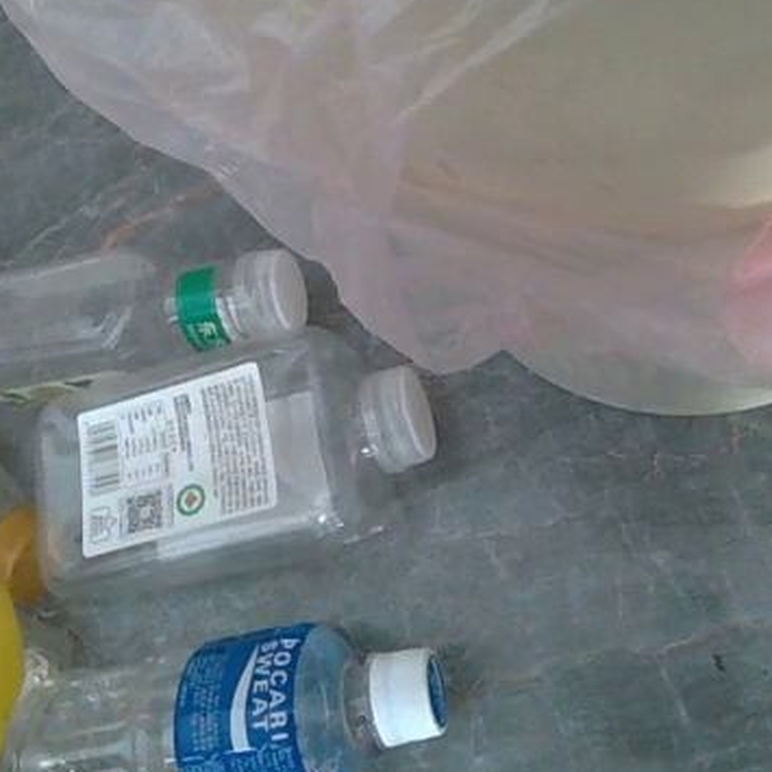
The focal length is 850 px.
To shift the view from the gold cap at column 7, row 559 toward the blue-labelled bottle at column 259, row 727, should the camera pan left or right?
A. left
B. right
B
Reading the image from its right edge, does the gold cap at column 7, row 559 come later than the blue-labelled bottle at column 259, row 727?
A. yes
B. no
A
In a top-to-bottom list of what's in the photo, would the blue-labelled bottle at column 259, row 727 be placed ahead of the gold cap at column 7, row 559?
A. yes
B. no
B
